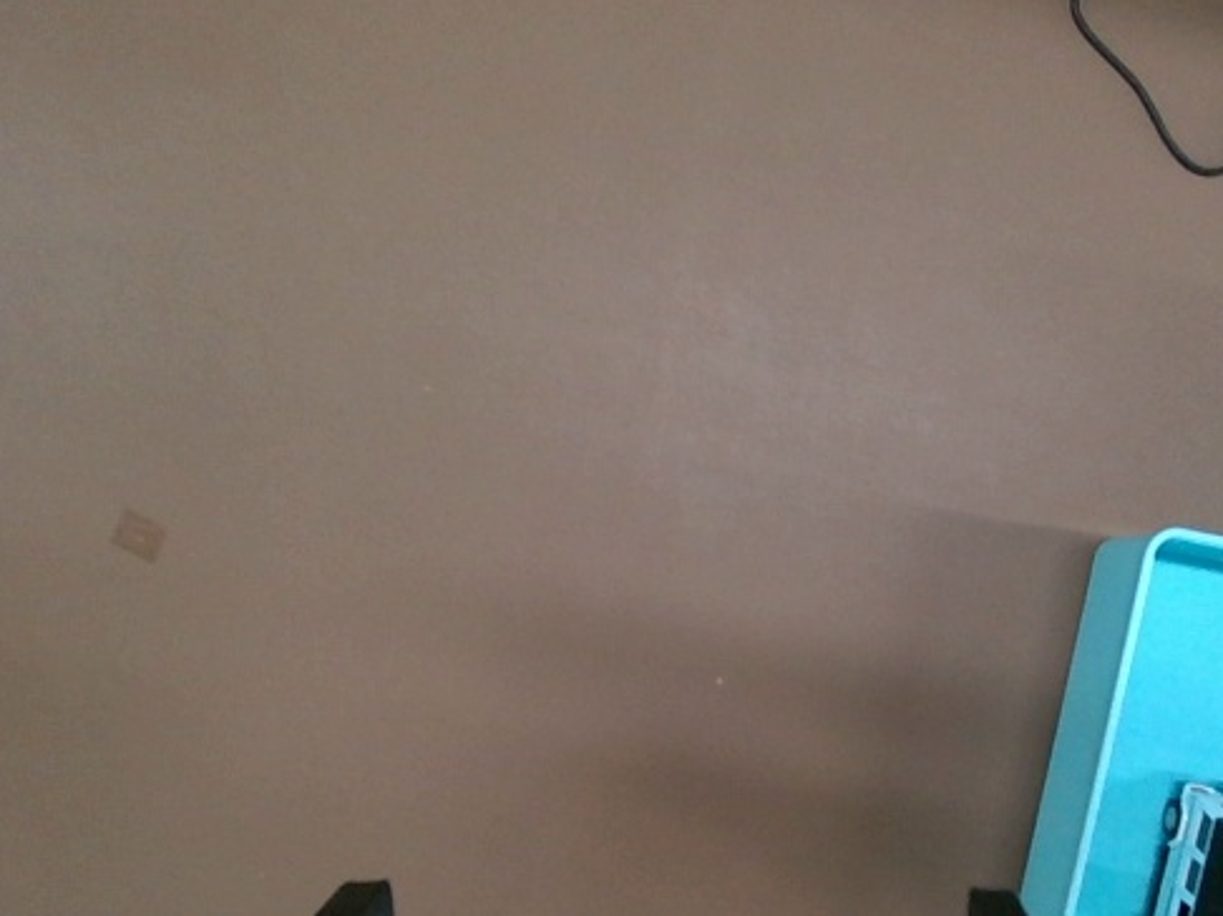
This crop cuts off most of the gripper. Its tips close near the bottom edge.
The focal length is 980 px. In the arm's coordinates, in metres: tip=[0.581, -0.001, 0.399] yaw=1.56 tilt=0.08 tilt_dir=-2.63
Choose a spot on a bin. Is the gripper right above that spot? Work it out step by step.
Bin: pixel (1088, 758)
Going straight down, the gripper lands at: (757, 633)
Gap right in the picture ≈ 0.168 m
Gap up in the picture ≈ -0.056 m
Picture right, in the arm's axes = (cos(yaw), sin(yaw)) = (cos(1.56), sin(1.56)) = (0.011, 1.000)
Picture up, in the arm's axes = (-sin(yaw), cos(yaw)) = (-1.000, 0.011)
Move = gap right × picture right + gap up × picture up = 0.168 × (0.011, 1.000) + (-0.056) × (-1.000, 0.011) = (0.058, 0.167) m
New position = tip + move = (0.581, -0.001) + (0.058, 0.167) = (0.639, 0.166) m
Length of the move = √(0.058² + 0.167²) = 0.177 m
Lined up (within 0.02 m)? 0.177 ≥ 0.02, so no
